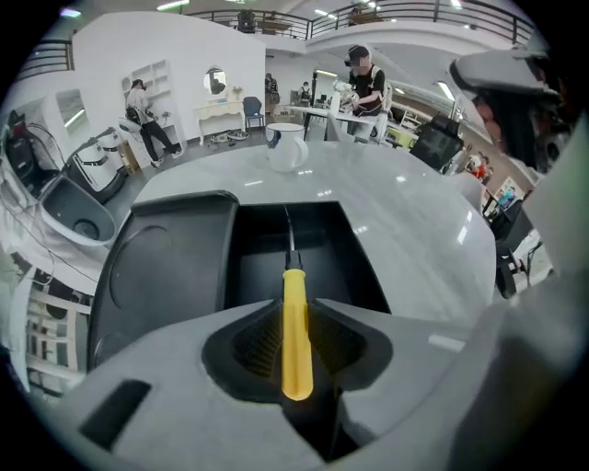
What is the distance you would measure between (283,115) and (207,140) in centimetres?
381.7

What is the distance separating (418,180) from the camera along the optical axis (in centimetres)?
36.7

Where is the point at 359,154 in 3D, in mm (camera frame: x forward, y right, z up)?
(423, 223, 270)

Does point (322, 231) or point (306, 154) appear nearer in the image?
point (322, 231)

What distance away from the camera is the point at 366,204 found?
251mm

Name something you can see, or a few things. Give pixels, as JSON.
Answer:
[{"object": "container", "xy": [253, 262]}, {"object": "screwdriver", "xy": [294, 345]}]

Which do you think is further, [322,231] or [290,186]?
[290,186]

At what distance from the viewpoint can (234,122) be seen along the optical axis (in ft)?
8.107

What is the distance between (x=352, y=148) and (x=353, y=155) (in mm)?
68

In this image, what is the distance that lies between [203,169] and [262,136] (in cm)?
297.3

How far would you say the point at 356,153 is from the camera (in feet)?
1.390

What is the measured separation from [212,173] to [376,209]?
14.57 inches

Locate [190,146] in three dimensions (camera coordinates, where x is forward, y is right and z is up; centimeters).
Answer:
(223.3, -220.9, 178.3)

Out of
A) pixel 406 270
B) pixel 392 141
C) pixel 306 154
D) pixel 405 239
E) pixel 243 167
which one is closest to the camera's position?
pixel 406 270

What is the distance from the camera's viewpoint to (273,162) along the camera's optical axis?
0.277m

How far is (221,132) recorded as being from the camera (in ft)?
8.298

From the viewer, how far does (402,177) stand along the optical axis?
36.0cm

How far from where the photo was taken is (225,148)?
2.146 m
